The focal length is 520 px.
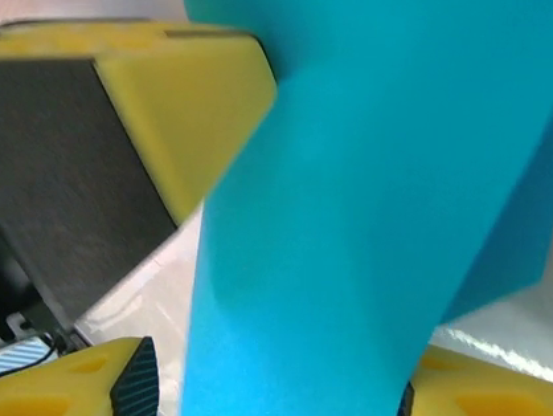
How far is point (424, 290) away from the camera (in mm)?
110

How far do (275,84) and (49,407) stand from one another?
7.7 centimetres

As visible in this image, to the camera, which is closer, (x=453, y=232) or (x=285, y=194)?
(x=453, y=232)

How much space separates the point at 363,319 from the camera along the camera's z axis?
0.410 feet

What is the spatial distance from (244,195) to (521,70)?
0.256ft

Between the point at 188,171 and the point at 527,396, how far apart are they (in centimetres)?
6.5

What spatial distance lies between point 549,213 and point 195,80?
2.62 inches

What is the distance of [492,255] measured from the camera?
3.85 inches

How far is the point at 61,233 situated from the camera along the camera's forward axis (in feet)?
0.325

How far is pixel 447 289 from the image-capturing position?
0.106 meters

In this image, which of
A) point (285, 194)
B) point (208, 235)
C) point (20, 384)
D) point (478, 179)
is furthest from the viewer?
point (208, 235)

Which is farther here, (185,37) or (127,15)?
(127,15)

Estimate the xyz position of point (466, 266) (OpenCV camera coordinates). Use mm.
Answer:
(36, 11, 101)

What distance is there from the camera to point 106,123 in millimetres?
91

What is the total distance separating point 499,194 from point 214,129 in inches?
2.11

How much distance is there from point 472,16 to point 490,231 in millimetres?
38

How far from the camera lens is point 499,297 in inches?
3.99

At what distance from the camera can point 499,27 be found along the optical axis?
3.08 inches

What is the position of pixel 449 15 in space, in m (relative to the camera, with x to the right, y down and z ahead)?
(0.028, -0.031, 0.083)

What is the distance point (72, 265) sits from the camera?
10.3 cm

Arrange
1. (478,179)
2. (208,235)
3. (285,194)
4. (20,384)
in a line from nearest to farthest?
(20,384)
(478,179)
(285,194)
(208,235)

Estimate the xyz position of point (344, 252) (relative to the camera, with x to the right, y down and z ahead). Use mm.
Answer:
(16, 10, 122)
